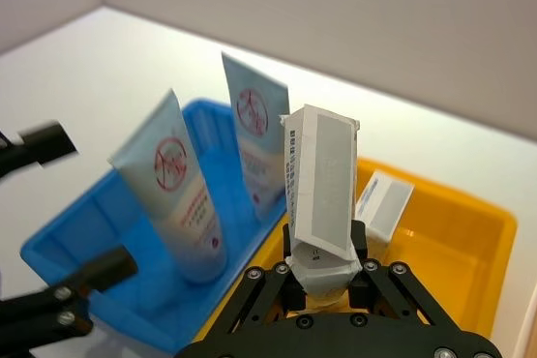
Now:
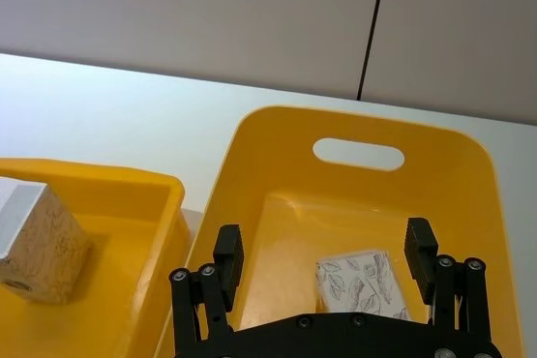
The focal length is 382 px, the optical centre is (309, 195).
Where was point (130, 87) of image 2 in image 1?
[419, 118]
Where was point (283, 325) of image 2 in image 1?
on the gripper
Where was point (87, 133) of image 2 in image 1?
[381, 150]
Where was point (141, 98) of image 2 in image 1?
[429, 130]
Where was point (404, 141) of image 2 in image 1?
out of view
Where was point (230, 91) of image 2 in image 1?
[516, 142]
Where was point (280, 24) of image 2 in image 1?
out of view
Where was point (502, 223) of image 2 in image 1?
out of view
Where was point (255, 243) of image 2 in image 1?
out of view
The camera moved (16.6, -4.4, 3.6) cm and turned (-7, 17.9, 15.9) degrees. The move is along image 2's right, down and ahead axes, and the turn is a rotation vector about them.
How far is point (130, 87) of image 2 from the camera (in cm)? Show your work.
Same point in image 1: (419, 118)
Lens distortion: small
With the camera's turn undone = (419, 118) rotated by (7, -17.9, -15.9) degrees = (268, 60)
Parallax in x = 268 - 130 = 138 px
Pixels from centre = 268 - 309 = -41 px
Depth = (focal length · move right - pixels from centre · move ahead) / parallax = (382 · 16.6 - (-41) · 3.6) / 138 = (6341.2 - (-147.6)) / 138 = 6488.8 / 138 = 47.0 cm
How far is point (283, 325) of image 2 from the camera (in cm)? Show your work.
Same point in image 1: it moves with the camera, so can't triangulate
Depth by eye ≈ 11.9 cm
